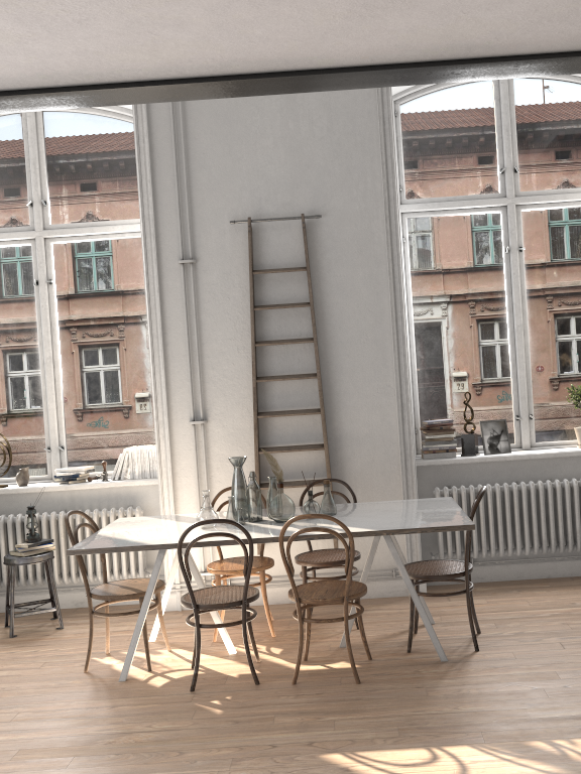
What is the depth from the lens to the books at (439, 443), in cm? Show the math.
Edges: (422, 443), (456, 443)
Physical span across the line of sight ≈ 26.4 cm
Span in the image = 456 − 422 = 34 px
Focal length ≈ 890 px
Distance from the camera = focal length × physical span ÷ span in the image = 890 × 26.4 ÷ 34 = 691.1 cm
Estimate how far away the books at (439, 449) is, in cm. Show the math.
Edges: (421, 449), (456, 448)
Physical span across the line of sight ≈ 26.5 cm
Span in the image = √((456 − 421)² + (449 − 448)²) = 35 px
Distance from the camera = focal length × physical span ÷ span in the image = 890 × 26.5 ÷ 35 = 673.9 cm
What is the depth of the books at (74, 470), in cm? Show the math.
Edges: (53, 472), (94, 468)
Physical span across the line of sight ≈ 31.3 cm
Span in the image = √((94 − 53)² + (472 − 468)²) = 41 px
Distance from the camera = focal length × physical span ÷ span in the image = 890 × 31.3 ÷ 41 = 679.4 cm
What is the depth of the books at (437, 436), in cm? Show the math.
Edges: (424, 437), (455, 436)
Physical span across the line of sight ≈ 23.8 cm
Span in the image = √((455 − 424)² + (437 − 436)²) = 31 px
Distance from the camera = focal length × physical span ÷ span in the image = 890 × 23.8 ÷ 31 = 683.3 cm
